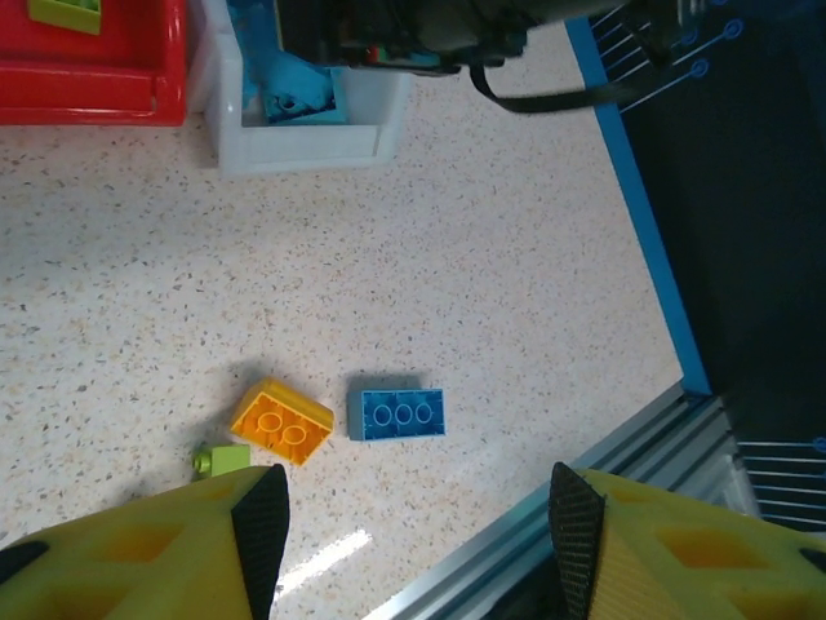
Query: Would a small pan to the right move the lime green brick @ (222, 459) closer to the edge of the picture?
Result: Yes
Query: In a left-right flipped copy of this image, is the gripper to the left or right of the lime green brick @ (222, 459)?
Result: Left
